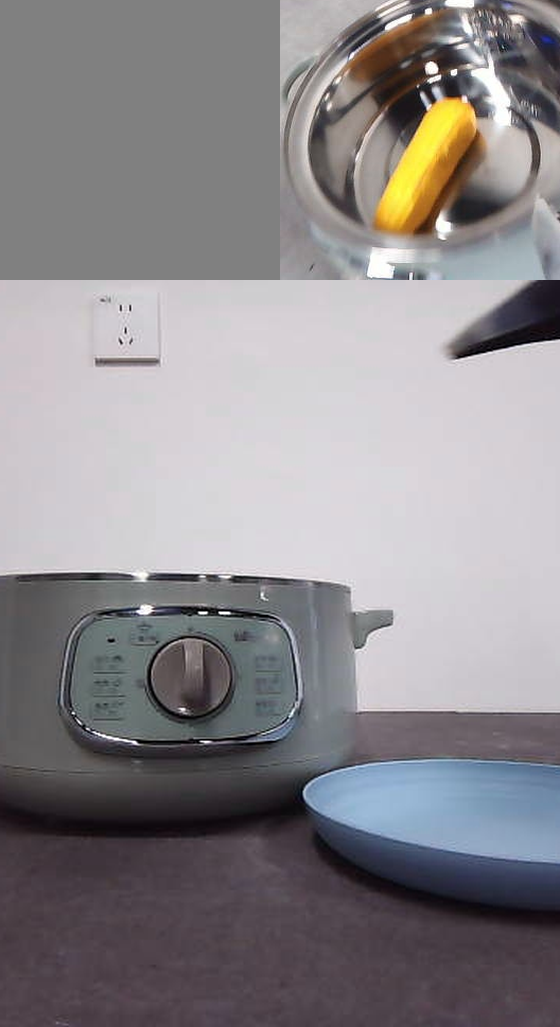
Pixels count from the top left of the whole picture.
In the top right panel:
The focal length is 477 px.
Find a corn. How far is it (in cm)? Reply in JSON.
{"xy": [428, 165], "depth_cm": 36.8}
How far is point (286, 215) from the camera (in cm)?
50.6
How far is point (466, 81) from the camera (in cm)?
43.0
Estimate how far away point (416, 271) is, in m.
0.289
